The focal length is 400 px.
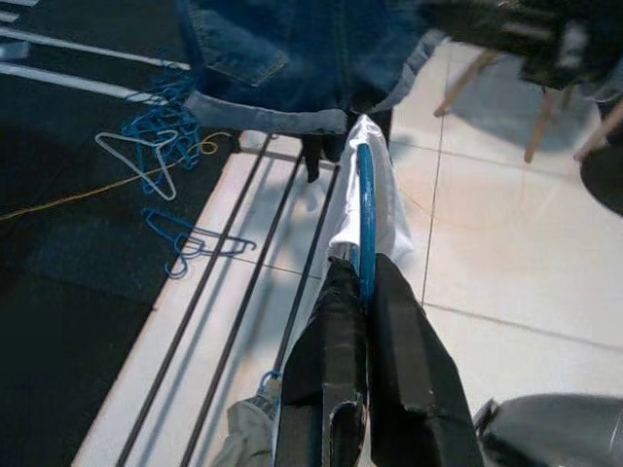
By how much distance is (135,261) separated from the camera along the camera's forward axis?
1015mm

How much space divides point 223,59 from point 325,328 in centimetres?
43.0

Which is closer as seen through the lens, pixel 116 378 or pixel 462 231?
pixel 116 378

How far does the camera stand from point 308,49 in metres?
0.48

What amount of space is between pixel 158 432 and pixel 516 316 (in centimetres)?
90.0

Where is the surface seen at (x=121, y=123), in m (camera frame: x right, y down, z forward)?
(-0.628, -0.352, 1.263)

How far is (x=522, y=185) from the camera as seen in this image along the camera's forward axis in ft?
4.29

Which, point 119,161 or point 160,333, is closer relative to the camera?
point 160,333

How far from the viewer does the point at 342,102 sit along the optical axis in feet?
1.83

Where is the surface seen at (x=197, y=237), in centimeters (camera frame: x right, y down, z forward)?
(-32.2, 1.7, 106.7)

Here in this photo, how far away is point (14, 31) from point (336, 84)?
1572mm

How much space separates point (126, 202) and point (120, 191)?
49 mm

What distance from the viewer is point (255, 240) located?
42.43 inches

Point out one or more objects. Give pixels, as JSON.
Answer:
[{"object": "blue plastic hanger", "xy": [365, 213]}]

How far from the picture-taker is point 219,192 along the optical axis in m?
1.16

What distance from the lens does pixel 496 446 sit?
49.8 centimetres

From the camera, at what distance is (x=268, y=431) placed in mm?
738
